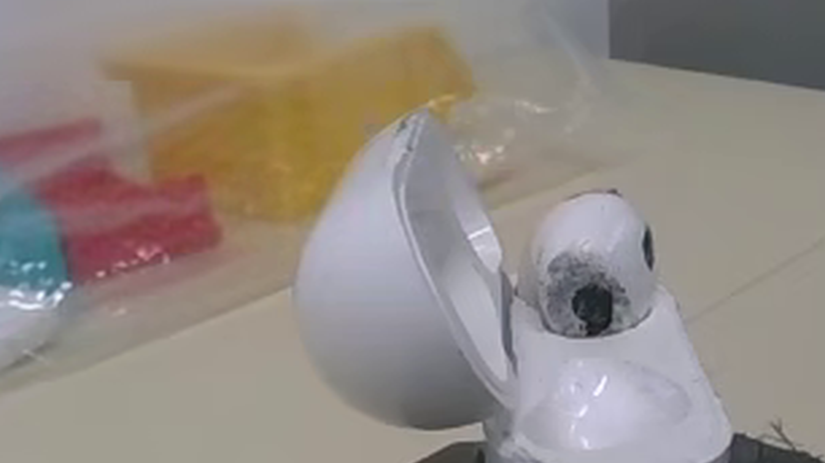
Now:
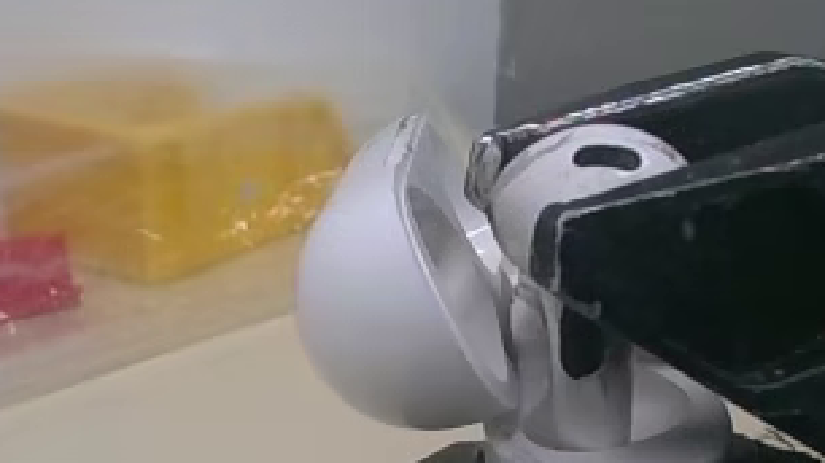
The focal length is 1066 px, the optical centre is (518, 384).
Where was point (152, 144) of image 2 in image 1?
[278, 79]
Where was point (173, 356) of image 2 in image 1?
hidden
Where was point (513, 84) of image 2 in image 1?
[626, 5]
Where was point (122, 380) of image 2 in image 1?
[267, 304]
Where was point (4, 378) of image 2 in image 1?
[160, 307]
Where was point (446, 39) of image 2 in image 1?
out of view
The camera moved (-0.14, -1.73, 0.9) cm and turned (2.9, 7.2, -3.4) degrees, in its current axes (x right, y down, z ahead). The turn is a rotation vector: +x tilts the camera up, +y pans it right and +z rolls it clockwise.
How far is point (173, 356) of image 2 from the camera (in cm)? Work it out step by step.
In image 1: hidden, so can't triangulate
Depth ≈ 43.0 cm
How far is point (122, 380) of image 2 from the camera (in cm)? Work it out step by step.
In image 1: (267, 304)
Lens distortion: small
Corrected for the turn = (267, 304) rotated by (-2.9, -7.2, 3.4) degrees = (125, 337)
Disparity in y = 337 - 380 = -43 px
Pixels from centre = 337 - 384 = -47 px
Depth = (focal length · move down - pixels from centre · move ahead) / disparity = (1066 · (-1.73) - (-47) · 0.9) / (-43) = (-1844.18 - (-42.3)) / (-43) = -1801.88 / (-43) = 41.9 cm
